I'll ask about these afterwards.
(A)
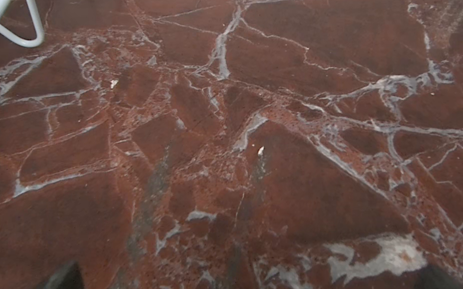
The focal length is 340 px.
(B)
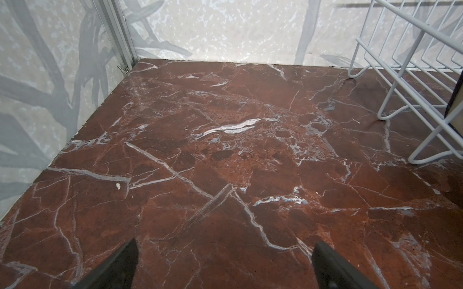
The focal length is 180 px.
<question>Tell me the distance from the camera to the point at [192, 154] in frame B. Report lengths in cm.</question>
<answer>22.4 centimetres.</answer>
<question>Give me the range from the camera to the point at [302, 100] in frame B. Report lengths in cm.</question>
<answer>30.3 centimetres.</answer>
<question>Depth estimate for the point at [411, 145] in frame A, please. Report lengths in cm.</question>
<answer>21.2 centimetres.</answer>
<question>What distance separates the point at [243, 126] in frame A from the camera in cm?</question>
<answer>21.0 centimetres.</answer>
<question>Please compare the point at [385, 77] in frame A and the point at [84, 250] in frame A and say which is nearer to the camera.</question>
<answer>The point at [84, 250] in frame A.</answer>
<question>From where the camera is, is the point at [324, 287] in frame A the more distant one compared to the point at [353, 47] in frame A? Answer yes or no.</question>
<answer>No.</answer>
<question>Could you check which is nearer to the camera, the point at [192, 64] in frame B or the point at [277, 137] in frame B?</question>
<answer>The point at [277, 137] in frame B.</answer>
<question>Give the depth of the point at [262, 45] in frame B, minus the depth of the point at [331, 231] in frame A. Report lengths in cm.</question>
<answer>21.8 centimetres.</answer>
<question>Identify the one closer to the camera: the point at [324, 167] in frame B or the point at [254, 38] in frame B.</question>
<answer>The point at [324, 167] in frame B.</answer>
